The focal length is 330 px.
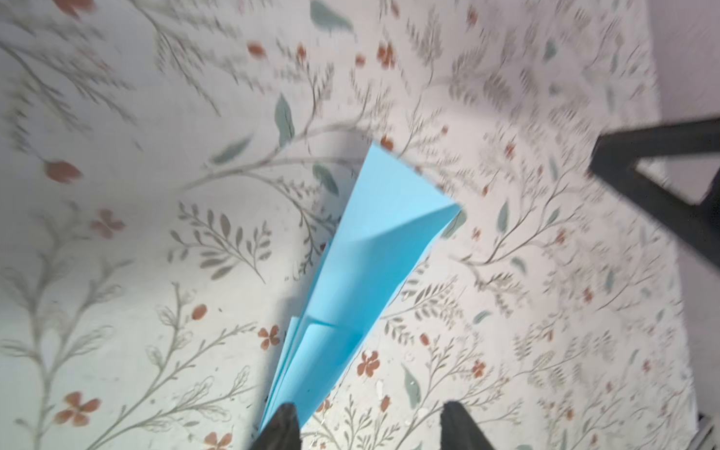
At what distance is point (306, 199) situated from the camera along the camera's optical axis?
0.20m

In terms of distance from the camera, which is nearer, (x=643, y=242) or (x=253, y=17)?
(x=253, y=17)

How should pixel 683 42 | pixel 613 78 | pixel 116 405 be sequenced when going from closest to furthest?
pixel 116 405 → pixel 613 78 → pixel 683 42

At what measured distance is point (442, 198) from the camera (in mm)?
244

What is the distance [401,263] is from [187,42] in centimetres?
17.2

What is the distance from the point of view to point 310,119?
206 millimetres

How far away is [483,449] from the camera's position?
0.227 ft

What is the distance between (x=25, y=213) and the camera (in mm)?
142

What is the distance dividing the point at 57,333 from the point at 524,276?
320 millimetres

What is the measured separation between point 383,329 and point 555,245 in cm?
21.5

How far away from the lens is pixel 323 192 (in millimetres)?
207

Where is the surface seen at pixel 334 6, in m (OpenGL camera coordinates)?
(-0.016, 0.135, -0.221)

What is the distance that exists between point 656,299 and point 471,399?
36.9 cm

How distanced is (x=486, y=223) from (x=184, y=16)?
24.4 centimetres

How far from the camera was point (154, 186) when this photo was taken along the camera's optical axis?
0.16 m

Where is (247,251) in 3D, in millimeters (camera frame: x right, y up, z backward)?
(-62, -14, -182)

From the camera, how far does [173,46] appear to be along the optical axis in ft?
0.57

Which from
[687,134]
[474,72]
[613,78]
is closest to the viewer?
[687,134]

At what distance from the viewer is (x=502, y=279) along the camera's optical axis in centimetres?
28.1

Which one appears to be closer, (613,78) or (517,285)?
(517,285)

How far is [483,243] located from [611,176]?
131 mm

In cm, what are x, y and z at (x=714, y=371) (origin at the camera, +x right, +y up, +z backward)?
(56.2, -21.6, -48.5)

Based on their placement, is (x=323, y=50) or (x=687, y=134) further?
(x=323, y=50)
